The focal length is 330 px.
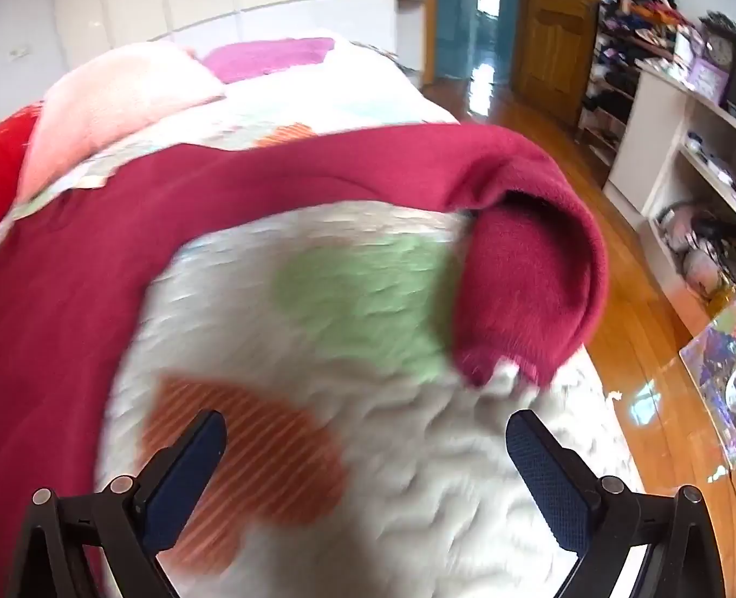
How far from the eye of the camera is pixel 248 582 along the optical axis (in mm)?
92

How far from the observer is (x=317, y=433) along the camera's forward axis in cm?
12.9

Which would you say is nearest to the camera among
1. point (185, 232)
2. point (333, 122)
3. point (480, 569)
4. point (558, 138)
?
point (480, 569)

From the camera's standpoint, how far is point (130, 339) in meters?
0.171

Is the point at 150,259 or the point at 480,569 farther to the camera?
the point at 150,259

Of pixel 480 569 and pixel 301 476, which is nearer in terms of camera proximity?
pixel 480 569

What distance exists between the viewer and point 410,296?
164 mm

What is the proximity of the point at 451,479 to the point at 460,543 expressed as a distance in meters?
0.026

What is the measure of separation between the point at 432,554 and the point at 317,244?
6.49 inches

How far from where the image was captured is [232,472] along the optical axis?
12.1 cm

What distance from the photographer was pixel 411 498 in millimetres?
109

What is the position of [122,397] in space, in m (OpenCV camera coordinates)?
(-0.138, 0.053, 0.145)

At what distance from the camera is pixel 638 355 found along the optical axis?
722 millimetres

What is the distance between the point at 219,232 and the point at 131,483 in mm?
181

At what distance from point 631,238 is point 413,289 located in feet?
4.335

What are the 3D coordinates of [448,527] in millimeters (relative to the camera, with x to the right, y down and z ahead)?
(31, 84, 100)

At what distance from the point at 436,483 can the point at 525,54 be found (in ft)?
9.858

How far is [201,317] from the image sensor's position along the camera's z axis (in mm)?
169

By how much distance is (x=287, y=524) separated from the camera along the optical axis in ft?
0.351

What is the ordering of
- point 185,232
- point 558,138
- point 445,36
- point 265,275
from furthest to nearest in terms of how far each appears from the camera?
point 445,36, point 558,138, point 185,232, point 265,275

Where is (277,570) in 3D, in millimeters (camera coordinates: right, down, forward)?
(-35, 106, 96)

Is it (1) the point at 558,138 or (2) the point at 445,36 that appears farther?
(2) the point at 445,36

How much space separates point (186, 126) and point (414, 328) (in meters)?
0.410
